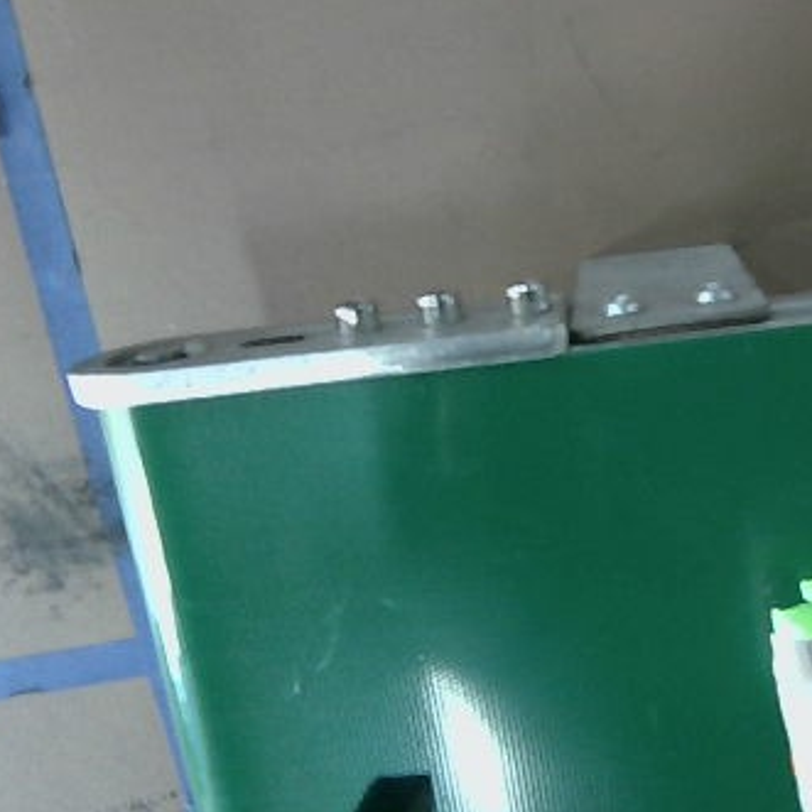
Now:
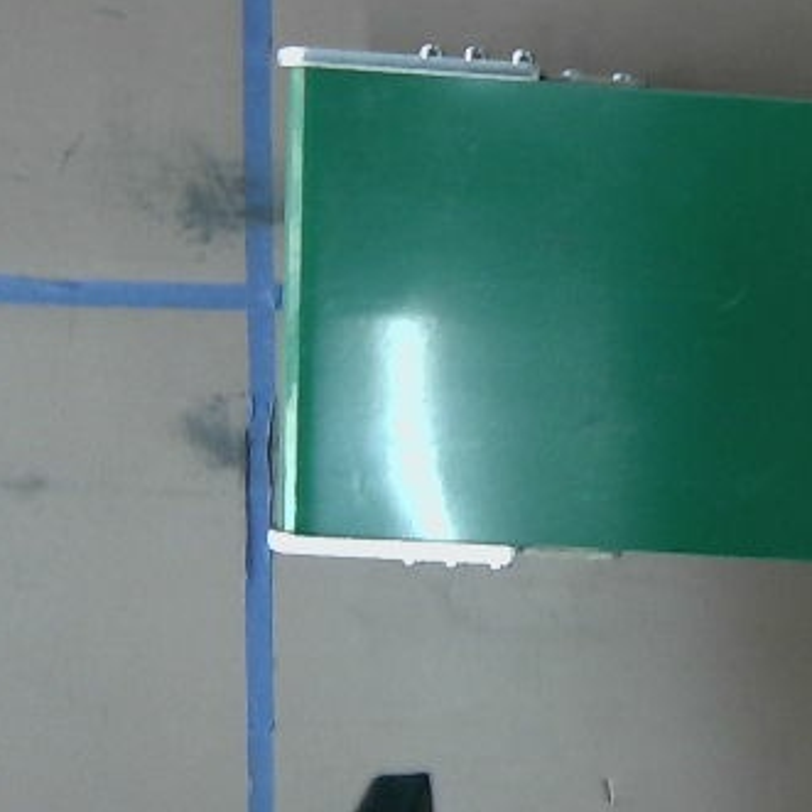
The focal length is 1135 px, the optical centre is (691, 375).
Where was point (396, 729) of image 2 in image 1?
out of view
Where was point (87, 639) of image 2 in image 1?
out of view
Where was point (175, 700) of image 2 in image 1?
out of view
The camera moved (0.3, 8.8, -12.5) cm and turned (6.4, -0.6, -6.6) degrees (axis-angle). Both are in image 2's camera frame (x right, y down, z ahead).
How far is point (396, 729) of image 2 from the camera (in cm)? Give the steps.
Match in image 1: out of view, so can't triangulate
Depth ~ 45.2 cm
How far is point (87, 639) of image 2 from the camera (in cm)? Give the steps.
Match in image 1: out of view, so can't triangulate
Depth ~ 44.5 cm
